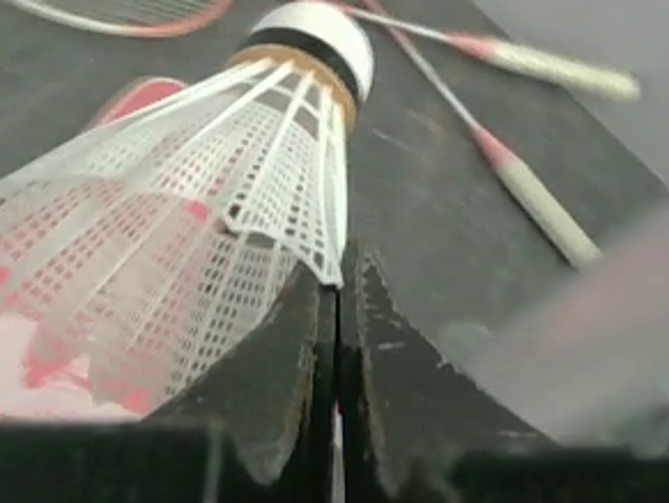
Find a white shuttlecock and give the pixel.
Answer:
(205, 180)

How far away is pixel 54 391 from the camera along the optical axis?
526mm

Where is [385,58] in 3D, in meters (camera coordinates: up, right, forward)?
(0.177, 0.046, 0.811)

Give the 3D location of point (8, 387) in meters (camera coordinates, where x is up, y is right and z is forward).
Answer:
(-0.074, -0.182, 0.516)

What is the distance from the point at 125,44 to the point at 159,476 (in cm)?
70.4

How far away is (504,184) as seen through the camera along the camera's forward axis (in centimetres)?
78.8

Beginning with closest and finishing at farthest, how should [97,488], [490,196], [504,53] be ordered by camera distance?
[97,488]
[490,196]
[504,53]

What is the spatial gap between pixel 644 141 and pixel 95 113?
526 millimetres

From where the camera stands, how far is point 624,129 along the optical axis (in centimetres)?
88.2

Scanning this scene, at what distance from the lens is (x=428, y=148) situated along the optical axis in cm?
77.6

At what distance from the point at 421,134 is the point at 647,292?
480 millimetres

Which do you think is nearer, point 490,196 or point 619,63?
point 490,196

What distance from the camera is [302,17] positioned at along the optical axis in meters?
0.173

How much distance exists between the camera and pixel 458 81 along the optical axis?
836 millimetres

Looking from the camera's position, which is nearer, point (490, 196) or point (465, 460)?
point (465, 460)

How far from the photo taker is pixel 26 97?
0.641m

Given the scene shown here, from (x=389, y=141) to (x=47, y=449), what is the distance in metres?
0.736

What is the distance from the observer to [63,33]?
682mm
